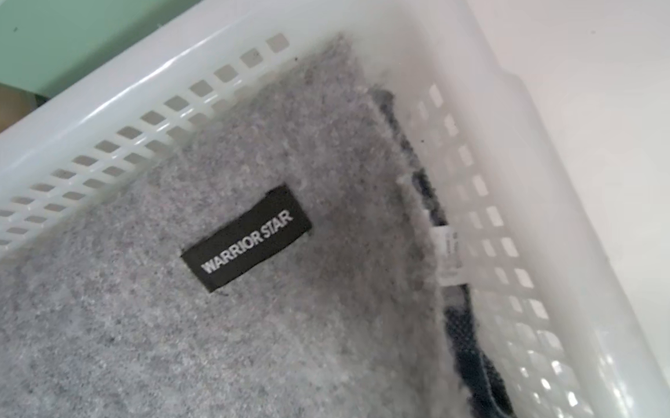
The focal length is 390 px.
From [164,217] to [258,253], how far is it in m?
0.037

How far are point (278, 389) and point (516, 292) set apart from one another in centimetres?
9.3

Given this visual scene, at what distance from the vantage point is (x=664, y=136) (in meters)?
0.205

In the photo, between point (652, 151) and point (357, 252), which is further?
point (652, 151)

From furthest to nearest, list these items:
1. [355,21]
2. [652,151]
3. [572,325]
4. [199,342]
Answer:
1. [652,151]
2. [199,342]
3. [355,21]
4. [572,325]

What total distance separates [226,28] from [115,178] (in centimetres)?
8.1

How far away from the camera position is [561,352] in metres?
0.116

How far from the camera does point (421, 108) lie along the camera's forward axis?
134 millimetres

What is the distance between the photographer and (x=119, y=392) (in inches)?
6.00

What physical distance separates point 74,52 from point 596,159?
10.70 inches

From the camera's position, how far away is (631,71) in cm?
20.7

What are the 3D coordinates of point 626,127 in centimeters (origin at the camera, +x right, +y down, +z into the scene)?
(15.0, -3.9, 20.7)

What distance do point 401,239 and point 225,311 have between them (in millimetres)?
72

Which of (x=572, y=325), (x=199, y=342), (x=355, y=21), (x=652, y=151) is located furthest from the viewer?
(x=652, y=151)

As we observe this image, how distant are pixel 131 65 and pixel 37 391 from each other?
5.03 inches

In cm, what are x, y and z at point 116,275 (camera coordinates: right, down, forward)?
(-8.4, 2.4, 14.7)

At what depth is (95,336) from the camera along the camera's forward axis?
0.493 ft

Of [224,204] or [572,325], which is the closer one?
[572,325]

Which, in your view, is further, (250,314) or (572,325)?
(250,314)

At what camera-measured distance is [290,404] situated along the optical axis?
14.8cm

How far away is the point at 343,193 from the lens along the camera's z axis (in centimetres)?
13.9

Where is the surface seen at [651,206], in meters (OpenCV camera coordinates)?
(0.163, -0.001, 0.205)

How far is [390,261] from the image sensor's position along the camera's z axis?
0.140 meters
